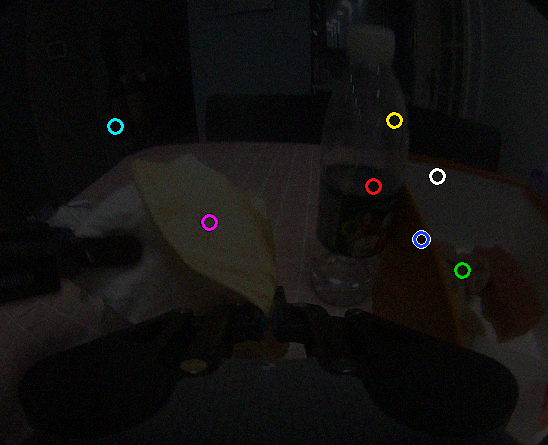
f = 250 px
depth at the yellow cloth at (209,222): 131 mm
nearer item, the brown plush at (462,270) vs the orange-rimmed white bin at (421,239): the orange-rimmed white bin
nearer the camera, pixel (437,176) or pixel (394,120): pixel (394,120)
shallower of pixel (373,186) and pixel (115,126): pixel (373,186)
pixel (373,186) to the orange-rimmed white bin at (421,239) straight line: 47 mm
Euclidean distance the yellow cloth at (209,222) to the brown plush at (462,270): 227 mm
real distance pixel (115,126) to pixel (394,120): 3015 mm
